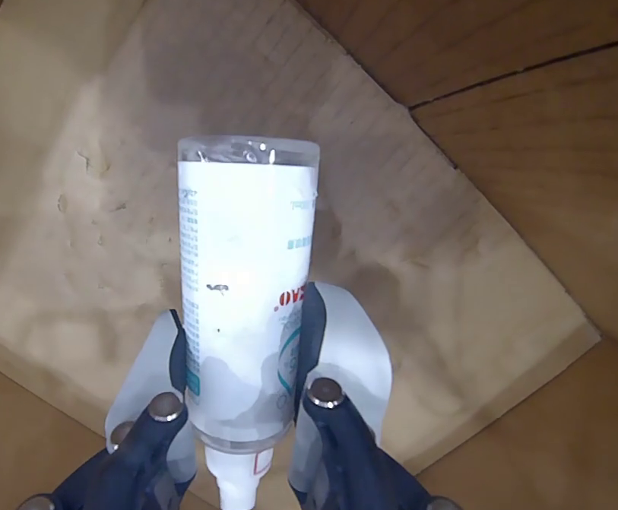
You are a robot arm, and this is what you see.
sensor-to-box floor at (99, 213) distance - 151 millimeters
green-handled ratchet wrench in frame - no
